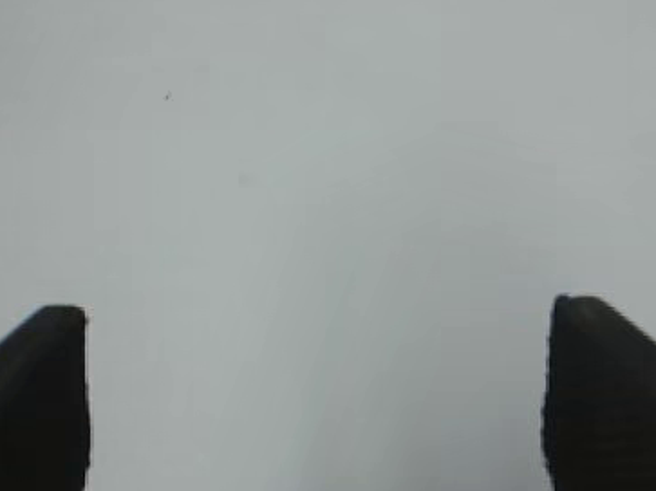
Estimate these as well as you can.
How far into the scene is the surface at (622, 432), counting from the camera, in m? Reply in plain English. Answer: Roughly 0.097 m from the viewpoint.
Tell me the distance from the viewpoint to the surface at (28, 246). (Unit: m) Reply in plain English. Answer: 0.425 m or so.
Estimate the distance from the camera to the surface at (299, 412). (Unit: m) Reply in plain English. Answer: Its depth is about 0.375 m.
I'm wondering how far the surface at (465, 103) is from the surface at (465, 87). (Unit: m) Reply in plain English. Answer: 0.012 m
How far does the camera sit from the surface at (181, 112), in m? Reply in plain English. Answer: Looks like 0.467 m.
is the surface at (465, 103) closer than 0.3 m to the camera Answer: No.
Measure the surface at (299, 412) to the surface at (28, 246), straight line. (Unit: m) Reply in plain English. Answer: Roughly 0.156 m.
